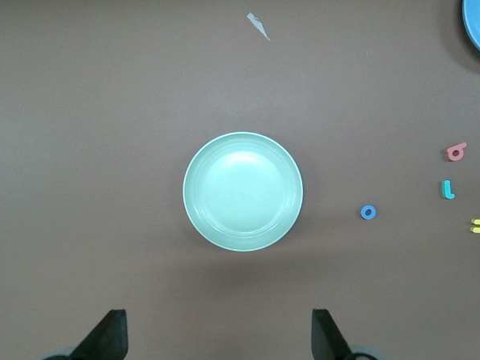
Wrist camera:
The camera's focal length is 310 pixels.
gap between jaw tips and the green plate at (242, 181)? Round it. Tell me briefly.
Answer:
The fingertips are 15 inches from the green plate at (242, 181).
